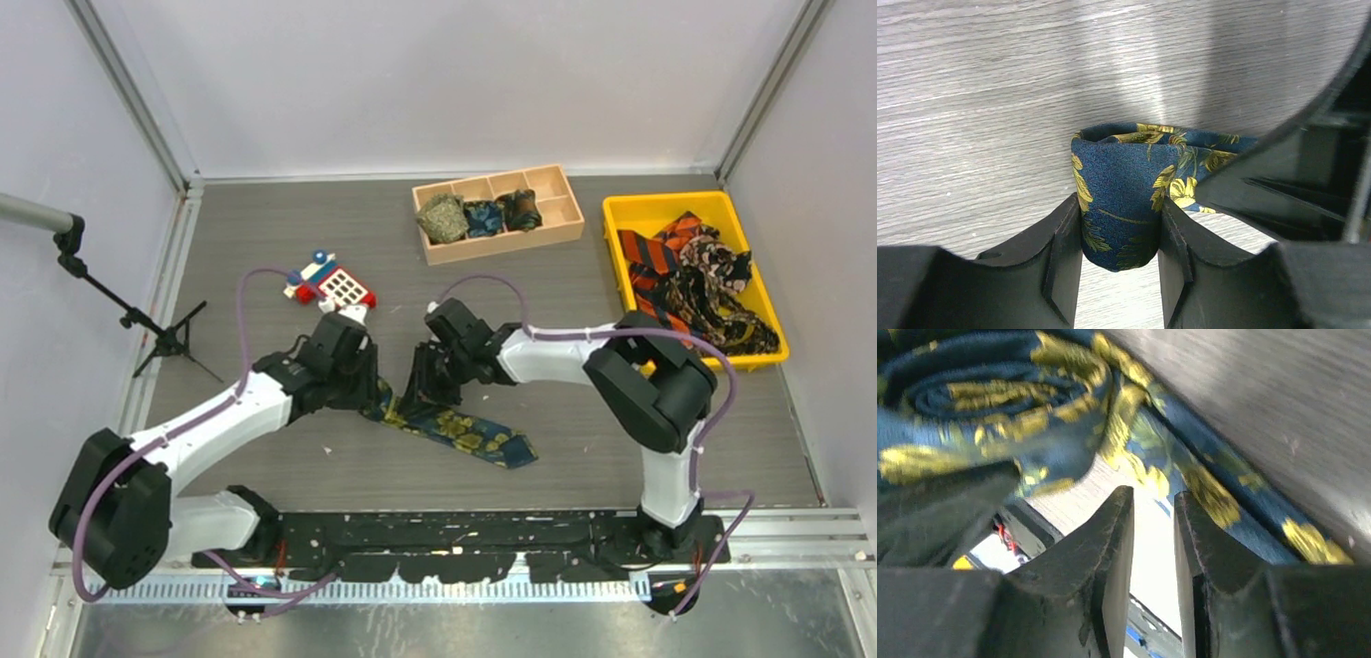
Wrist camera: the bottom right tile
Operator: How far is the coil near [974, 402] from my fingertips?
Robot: about 6.5 centimetres
